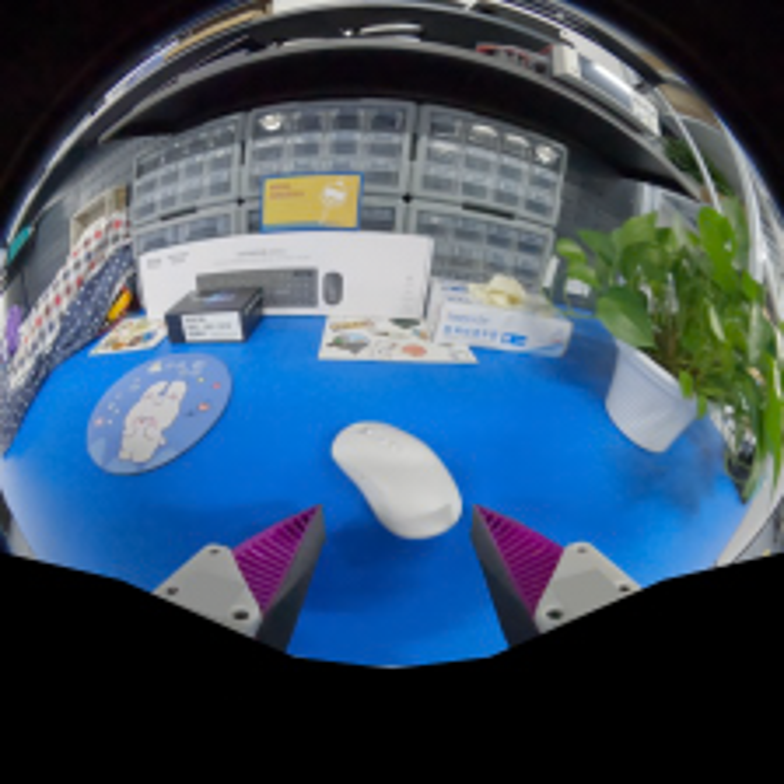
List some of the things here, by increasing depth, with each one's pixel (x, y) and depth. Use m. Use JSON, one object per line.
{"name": "white computer mouse", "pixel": [400, 477], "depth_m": 0.208}
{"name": "round blue mouse pad", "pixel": [166, 404], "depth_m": 0.275}
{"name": "yellow card", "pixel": [295, 201], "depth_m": 0.363}
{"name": "small black box", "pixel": [232, 313], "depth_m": 0.366}
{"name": "clear plastic drawer cabinet", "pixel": [463, 159], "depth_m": 0.382}
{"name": "clear plastic drawer cabinet", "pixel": [215, 222], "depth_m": 0.412}
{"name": "white and blue box", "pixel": [537, 327], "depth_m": 0.414}
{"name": "sticker sheet", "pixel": [404, 341], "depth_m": 0.430}
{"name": "white keyboard box", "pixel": [376, 274], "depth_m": 0.441}
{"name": "clear plastic drawer cabinet", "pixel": [386, 215], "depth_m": 0.441}
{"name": "clear plastic drawer cabinet", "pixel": [467, 246], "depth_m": 0.481}

